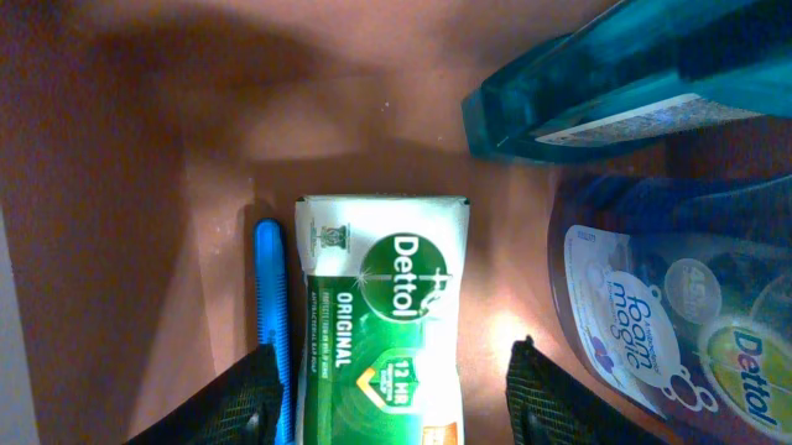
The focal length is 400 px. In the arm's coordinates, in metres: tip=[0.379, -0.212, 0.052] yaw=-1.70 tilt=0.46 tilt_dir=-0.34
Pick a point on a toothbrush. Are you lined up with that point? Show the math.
Toothbrush: pixel (267, 236)
Spot straight below the gripper: (384, 331)
Error right in the image ≈ -0.040 m
Error up in the image ≈ 0.028 m
Image right, in the arm's axes = (cos(yaw), sin(yaw)) = (cos(-1.70), sin(-1.70)) = (-0.129, -0.992)
Image up, in the arm's axes = (-sin(yaw), cos(yaw)) = (0.992, -0.129)
Move = error right × image right + error up × image up = -0.040 × (-0.129, -0.992) + 0.028 × (0.992, -0.129) = (0.033, 0.036) m
Target = tip + move = (0.379, -0.212) + (0.033, 0.036) = (0.412, -0.176) m
Length of the move = √(0.033² + 0.036²) = 0.049 m
Lined up (within 0.02 m)? 0.049 ≥ 0.02, so no
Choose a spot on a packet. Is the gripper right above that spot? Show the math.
Packet: pixel (380, 242)
Spot straight below the gripper: (384, 331)
Error right in the image ≈ -0.001 m
Error up in the image ≈ 0.027 m
Image right, in the arm's axes = (cos(yaw), sin(yaw)) = (cos(-1.70), sin(-1.70)) = (-0.129, -0.992)
Image up, in the arm's axes = (-sin(yaw), cos(yaw)) = (0.992, -0.129)
Move = error right × image right + error up × image up = -0.001 × (-0.129, -0.992) + 0.027 × (0.992, -0.129) = (0.027, -0.002) m
Target = tip + move = (0.379, -0.212) + (0.027, -0.002) = (0.406, -0.214) m
Length of the move = √(0.027² + (-0.002)²) = 0.027 m
Lined up (within 0.02 m)? 0.027 ≥ 0.02, so no
